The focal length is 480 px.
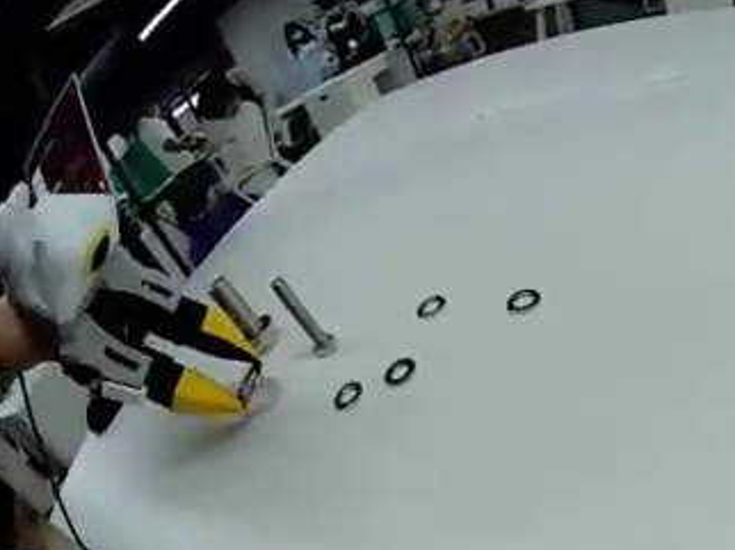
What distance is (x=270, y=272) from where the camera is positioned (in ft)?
1.748

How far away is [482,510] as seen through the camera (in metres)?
0.165

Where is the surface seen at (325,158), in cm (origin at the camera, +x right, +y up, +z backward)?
(-9.0, 22.1, -90.5)

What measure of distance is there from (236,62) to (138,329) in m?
5.888

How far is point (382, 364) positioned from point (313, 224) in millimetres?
330

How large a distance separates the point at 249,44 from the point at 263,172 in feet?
11.835

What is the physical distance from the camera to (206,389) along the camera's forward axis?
11.70 inches

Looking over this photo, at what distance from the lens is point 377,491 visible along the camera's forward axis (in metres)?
0.203

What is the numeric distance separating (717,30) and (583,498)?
83.1 centimetres

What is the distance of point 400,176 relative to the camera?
0.555 metres

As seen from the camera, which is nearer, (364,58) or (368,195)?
(368,195)

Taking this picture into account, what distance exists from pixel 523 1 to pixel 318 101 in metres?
2.847

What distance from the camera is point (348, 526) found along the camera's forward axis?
0.198m

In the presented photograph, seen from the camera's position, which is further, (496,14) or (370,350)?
(496,14)

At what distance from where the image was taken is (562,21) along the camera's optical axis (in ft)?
12.208

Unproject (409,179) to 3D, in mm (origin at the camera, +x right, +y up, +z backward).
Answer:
(42, 106, -530)

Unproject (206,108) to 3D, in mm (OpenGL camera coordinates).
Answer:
(-996, 981, -2600)

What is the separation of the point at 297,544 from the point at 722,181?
331mm

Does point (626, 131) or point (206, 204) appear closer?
point (626, 131)

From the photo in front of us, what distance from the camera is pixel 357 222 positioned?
502 mm

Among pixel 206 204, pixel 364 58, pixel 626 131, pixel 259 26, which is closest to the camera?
pixel 626 131

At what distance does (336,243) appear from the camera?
0.484 m

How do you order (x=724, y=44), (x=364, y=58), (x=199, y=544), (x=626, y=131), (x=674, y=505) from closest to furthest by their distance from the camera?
(x=674, y=505) < (x=199, y=544) < (x=626, y=131) < (x=724, y=44) < (x=364, y=58)
